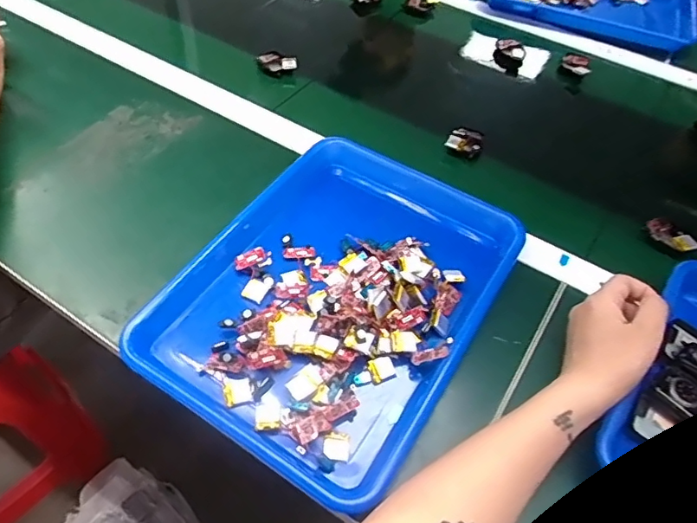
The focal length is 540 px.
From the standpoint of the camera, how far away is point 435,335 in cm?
47.5

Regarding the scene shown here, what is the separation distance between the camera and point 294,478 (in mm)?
382

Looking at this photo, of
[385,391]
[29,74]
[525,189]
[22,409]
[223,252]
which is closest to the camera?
[385,391]

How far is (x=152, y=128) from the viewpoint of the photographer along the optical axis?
620 millimetres

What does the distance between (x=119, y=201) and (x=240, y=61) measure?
0.259 m

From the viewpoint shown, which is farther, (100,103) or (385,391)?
(100,103)

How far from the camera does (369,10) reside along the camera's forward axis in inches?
31.43

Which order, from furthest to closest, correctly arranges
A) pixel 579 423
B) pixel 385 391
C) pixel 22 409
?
pixel 22 409, pixel 385 391, pixel 579 423

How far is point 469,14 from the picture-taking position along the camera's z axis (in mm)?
763

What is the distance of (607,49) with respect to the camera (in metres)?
0.715

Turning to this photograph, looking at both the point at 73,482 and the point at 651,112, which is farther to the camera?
the point at 73,482

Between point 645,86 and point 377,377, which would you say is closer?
point 377,377

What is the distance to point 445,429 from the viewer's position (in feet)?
1.452

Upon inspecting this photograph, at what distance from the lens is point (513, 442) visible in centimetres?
38.7

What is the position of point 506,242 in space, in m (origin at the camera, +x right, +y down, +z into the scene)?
(0.154, -0.018, 0.531)

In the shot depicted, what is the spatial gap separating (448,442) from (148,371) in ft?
0.807

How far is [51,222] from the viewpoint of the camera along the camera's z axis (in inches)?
21.49

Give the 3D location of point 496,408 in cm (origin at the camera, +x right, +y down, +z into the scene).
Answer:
(12.6, 12.5, 46.4)

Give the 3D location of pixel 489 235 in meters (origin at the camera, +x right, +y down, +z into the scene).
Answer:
(0.140, -0.026, 0.540)

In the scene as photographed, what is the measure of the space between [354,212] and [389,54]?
0.734 meters

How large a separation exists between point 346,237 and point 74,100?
0.395m

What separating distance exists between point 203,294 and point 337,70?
0.932 meters

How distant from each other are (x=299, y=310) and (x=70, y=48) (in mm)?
520
